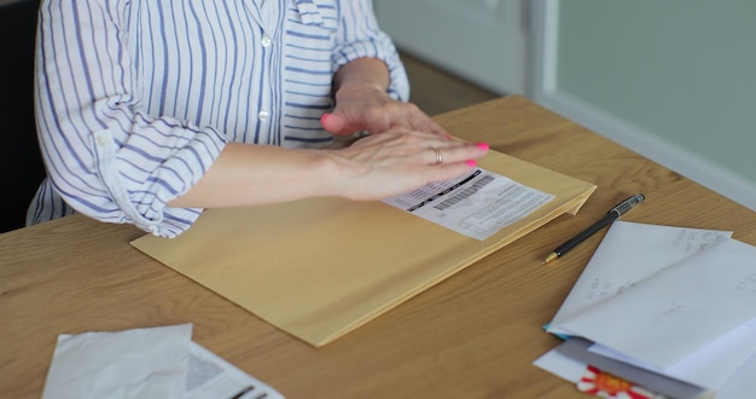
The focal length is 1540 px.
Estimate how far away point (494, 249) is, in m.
1.565
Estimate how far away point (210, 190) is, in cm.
155.8
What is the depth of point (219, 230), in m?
1.619
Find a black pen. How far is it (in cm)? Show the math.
Location: (597, 226)
Edge pixels: (544, 262), (643, 195)
Apparent size = sqrt((643 - 544)^2 + (262 - 195)^2) = 120 px
True size ≈ 12.7 cm
Distance from the camera = focal length * true size / apparent size = 1540 * 12.7 / 120 = 163.0 cm
